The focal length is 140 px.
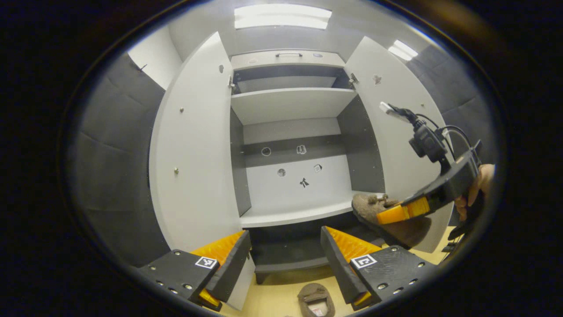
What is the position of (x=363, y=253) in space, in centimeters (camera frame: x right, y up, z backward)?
(6.3, -8.0, -7.2)

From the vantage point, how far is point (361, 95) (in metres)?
0.46

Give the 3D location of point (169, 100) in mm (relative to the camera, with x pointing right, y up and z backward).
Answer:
(-162, 101, -137)

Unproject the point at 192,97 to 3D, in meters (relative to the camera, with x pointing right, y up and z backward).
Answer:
(-0.173, 0.142, -0.209)

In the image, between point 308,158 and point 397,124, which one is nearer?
point 397,124

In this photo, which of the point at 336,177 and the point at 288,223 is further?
the point at 336,177

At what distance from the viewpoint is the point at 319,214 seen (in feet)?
1.22

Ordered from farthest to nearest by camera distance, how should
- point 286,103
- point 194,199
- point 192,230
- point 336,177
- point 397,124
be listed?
1. point 336,177
2. point 286,103
3. point 397,124
4. point 194,199
5. point 192,230

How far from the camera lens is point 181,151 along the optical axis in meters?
0.18

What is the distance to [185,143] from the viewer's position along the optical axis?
19.2 centimetres

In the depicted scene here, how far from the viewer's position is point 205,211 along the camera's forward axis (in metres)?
0.22

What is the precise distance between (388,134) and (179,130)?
0.56m

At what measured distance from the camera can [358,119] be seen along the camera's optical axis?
53.7cm

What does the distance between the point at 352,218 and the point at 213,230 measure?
67.5 cm

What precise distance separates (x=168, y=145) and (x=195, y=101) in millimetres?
137

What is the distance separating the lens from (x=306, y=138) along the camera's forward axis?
719mm

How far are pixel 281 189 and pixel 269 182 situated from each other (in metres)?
0.07

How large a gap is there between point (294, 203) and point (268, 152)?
320 millimetres

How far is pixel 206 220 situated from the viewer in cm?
21.4

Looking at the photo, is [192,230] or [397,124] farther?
[397,124]

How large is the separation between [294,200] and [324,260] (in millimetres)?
369

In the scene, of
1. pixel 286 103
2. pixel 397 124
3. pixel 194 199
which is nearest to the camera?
pixel 194 199

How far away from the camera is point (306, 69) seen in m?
0.54
